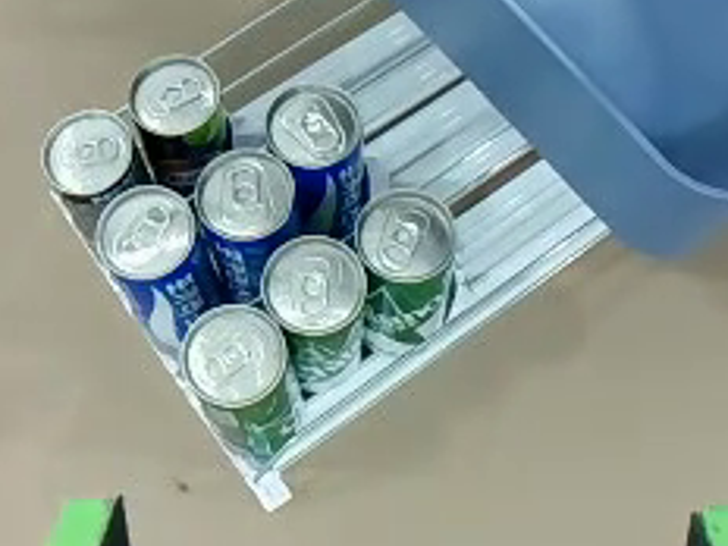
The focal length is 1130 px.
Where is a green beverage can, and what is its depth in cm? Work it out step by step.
Pixel: (406, 243)
Opposite edges: (368, 273), (453, 273)
Size in the image = 453 - 368 = 85 px
Physical size ≈ 4.2 cm
Depth = focal length * physical size / size in the image = 1130 * 4.2 / 85 = 55.8 cm
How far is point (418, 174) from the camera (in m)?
0.729
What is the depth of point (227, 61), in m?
0.768
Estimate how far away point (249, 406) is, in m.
0.541
